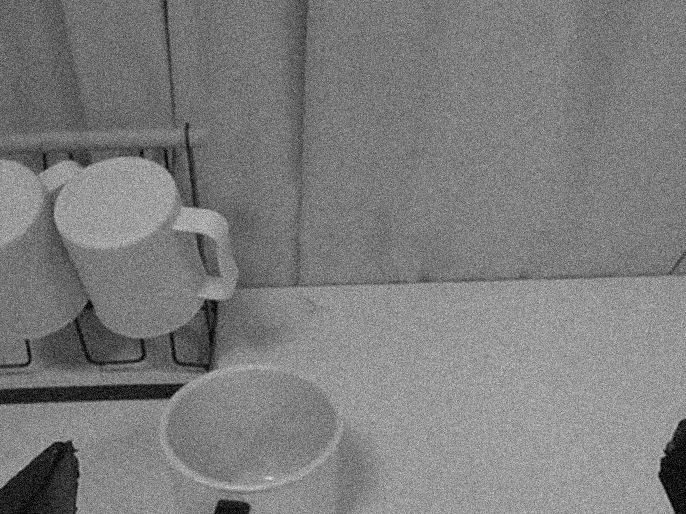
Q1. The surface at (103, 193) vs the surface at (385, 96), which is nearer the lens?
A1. The surface at (103, 193)

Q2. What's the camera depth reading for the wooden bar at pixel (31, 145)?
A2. Approximately 0.471 metres

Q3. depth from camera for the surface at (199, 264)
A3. Approximately 0.463 metres

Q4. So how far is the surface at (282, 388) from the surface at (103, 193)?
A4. Approximately 0.155 metres

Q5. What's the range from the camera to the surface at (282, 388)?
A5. Approximately 0.399 metres

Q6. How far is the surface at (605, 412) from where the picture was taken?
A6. Approximately 0.506 metres

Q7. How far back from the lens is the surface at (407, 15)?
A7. Approximately 0.500 metres

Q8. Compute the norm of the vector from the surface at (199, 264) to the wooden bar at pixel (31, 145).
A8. Approximately 0.141 metres

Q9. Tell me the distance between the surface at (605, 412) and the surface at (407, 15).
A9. Approximately 0.305 metres

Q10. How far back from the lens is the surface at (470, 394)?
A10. Approximately 0.518 metres

